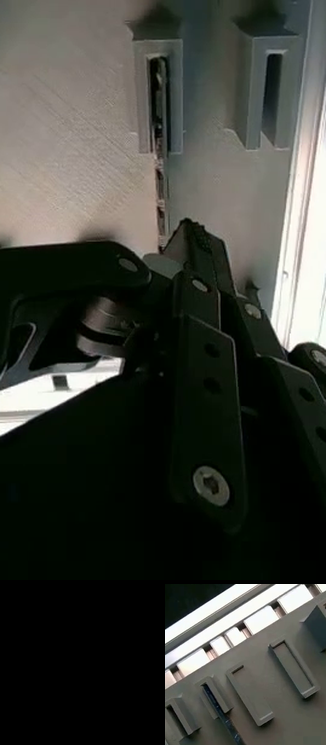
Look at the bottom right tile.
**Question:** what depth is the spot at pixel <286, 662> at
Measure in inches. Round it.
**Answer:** 8 inches

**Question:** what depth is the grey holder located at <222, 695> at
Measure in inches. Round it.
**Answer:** 8 inches

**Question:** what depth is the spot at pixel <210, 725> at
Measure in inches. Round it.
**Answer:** 8 inches

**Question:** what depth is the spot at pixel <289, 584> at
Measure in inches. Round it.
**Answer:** 9 inches

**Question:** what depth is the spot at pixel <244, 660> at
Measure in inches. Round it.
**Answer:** 8 inches

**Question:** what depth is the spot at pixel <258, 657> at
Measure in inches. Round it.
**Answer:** 8 inches

